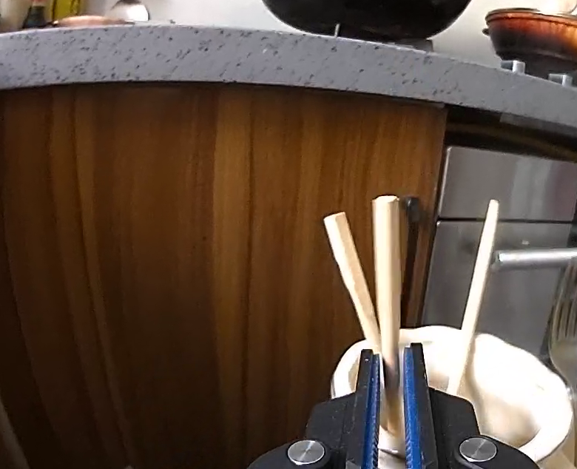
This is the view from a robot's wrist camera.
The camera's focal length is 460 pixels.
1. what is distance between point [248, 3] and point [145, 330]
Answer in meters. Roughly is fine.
0.71 meters.
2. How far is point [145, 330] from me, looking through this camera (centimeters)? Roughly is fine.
41 centimeters.
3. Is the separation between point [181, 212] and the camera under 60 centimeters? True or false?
True.
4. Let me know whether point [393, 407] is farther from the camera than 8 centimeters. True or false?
True.
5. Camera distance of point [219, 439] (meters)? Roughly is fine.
0.46 meters.
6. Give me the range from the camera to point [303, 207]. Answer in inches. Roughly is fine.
16 inches.
